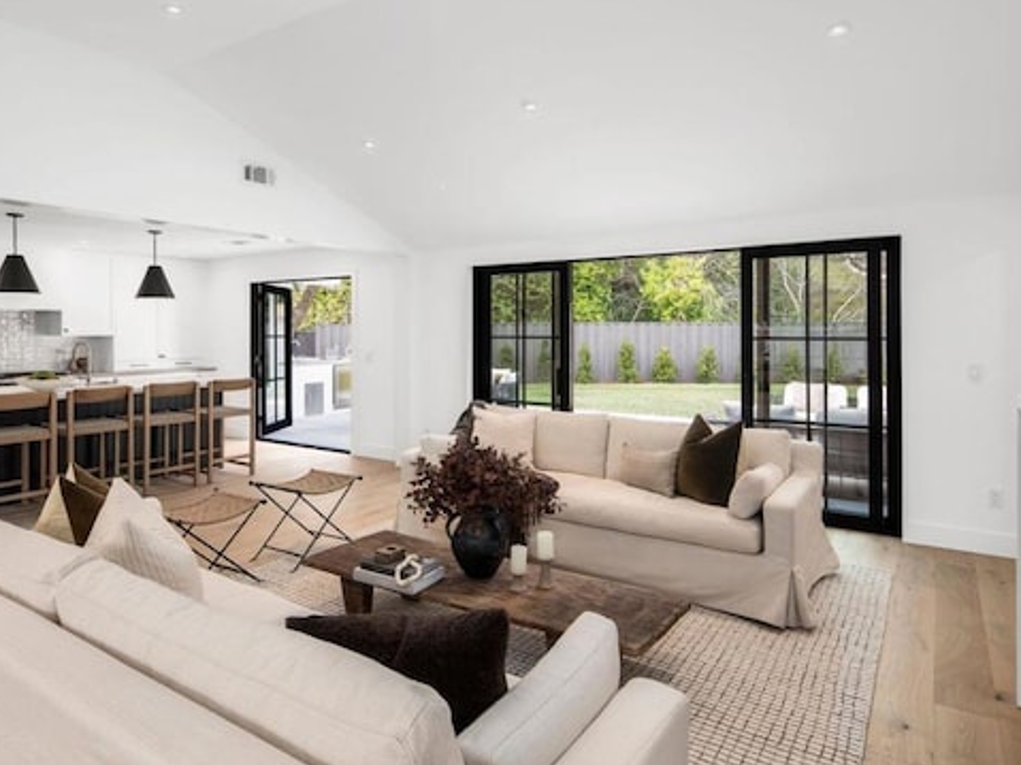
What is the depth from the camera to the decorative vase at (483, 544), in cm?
305.1
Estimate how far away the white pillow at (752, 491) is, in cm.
362.1
